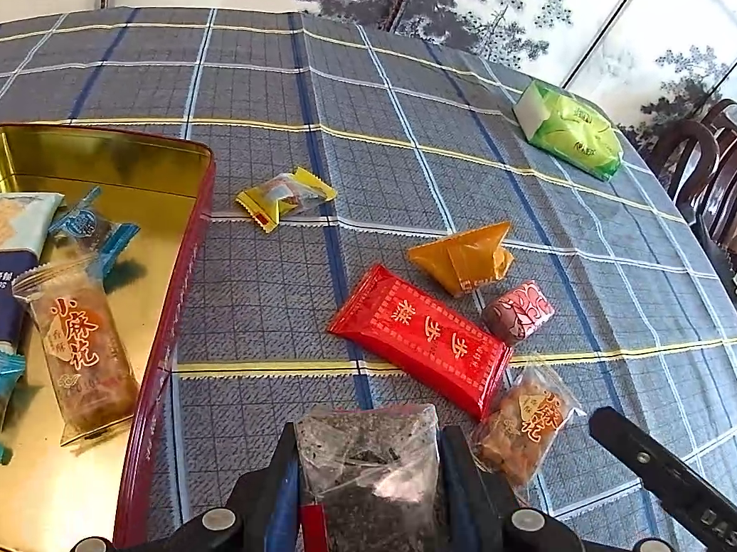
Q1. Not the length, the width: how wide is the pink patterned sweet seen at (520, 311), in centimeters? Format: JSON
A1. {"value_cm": 3.4}

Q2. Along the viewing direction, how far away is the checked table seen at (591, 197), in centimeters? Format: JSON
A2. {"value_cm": 47.0}

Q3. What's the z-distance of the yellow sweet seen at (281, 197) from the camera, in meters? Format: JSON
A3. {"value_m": 0.267}

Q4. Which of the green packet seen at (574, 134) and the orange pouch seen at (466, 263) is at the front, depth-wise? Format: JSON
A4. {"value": "orange pouch"}

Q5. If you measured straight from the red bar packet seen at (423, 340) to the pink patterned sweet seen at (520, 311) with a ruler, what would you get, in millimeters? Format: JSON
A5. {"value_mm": 75}

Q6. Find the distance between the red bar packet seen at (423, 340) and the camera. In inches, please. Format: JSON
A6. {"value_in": 10.3}

